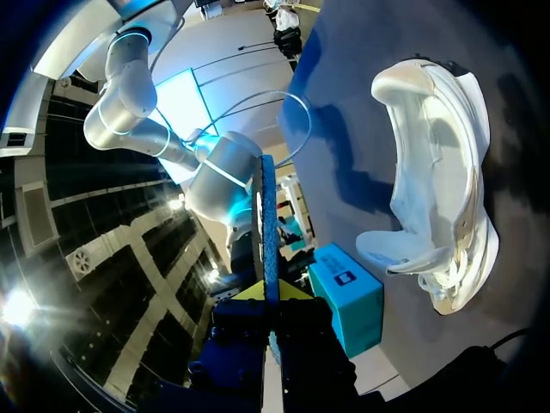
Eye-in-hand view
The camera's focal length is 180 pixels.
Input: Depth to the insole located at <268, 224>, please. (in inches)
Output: 3.4 inches.
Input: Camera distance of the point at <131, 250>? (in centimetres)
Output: 312.7 centimetres.
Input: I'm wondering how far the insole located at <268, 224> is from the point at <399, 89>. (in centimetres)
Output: 12.6 centimetres.
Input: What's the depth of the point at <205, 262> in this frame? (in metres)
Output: 6.200 metres.
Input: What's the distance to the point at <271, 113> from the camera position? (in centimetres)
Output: 193.7 centimetres.
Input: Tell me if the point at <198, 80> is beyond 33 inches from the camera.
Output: Yes.
